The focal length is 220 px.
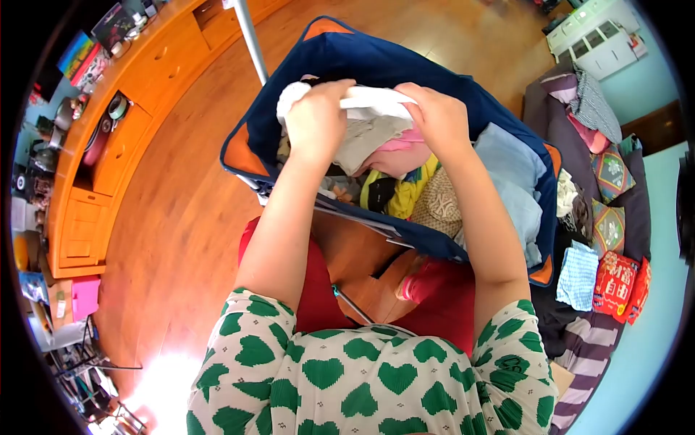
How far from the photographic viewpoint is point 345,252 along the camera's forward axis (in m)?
0.891

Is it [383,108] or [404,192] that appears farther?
[404,192]

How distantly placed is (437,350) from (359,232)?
0.699m

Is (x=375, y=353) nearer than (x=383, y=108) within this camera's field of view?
Yes

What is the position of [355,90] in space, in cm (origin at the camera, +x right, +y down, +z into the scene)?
(0.1, -17.5, 30.3)

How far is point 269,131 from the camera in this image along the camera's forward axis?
42.2cm

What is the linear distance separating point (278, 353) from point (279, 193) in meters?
0.207

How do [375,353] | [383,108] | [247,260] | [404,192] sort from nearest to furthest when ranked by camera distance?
[375,353] < [247,260] < [383,108] < [404,192]

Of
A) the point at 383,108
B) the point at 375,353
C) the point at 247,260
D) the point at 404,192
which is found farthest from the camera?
the point at 404,192

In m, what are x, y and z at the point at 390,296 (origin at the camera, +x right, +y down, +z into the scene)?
(0.155, 0.380, 0.900)

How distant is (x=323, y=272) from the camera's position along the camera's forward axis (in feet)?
1.450

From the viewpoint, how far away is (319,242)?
2.858ft

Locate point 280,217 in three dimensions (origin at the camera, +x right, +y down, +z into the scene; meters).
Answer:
(-0.098, 0.013, 0.287)

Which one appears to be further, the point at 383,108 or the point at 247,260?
the point at 383,108

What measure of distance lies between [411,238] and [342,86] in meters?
0.298

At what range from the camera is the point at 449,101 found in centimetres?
26.6

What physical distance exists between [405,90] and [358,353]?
0.356 m

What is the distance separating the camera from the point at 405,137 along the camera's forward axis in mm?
562

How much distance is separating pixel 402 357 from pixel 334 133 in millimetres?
313

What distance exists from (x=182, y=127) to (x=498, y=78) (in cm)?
214.0

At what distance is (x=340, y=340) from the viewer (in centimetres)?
25.2

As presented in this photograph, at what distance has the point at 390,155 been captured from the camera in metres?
0.541

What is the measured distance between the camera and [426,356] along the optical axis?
0.234 metres
